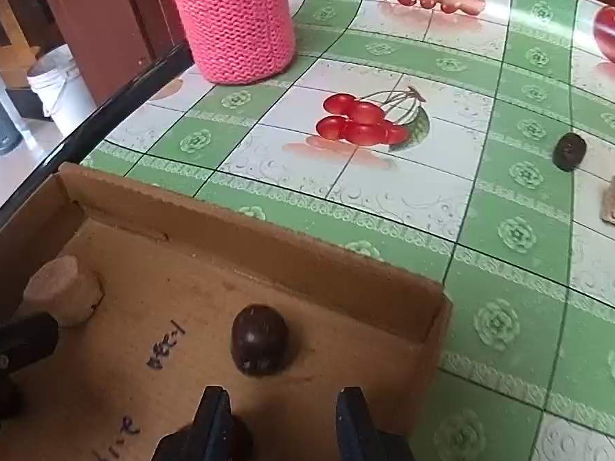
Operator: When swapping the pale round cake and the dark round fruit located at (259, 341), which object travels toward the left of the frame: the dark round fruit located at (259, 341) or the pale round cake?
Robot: the dark round fruit
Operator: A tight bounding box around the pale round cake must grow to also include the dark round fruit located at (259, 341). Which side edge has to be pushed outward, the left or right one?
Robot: right
